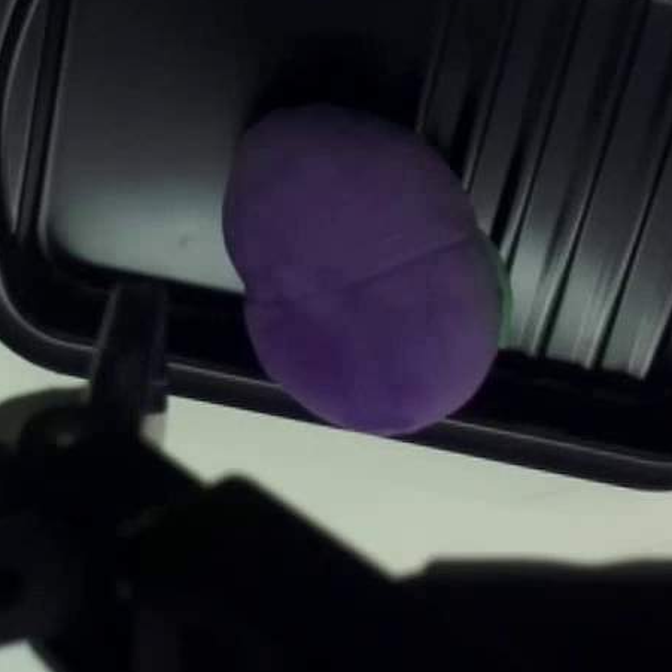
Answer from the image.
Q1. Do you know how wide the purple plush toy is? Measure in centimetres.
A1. 6.3 cm

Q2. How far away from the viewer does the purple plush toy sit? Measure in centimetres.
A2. 27.3 cm

